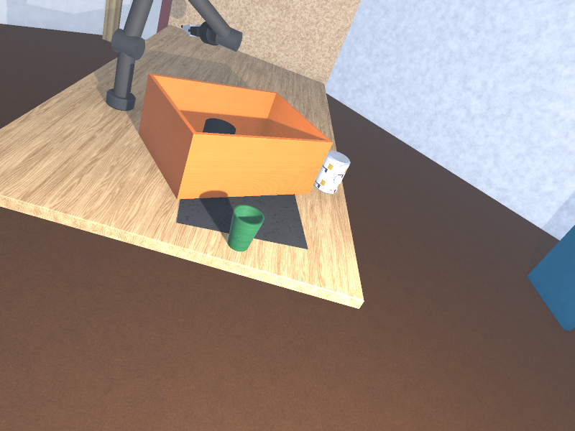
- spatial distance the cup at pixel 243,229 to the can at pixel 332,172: 0.44m
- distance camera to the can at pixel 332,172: 1.17m
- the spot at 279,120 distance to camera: 1.25m
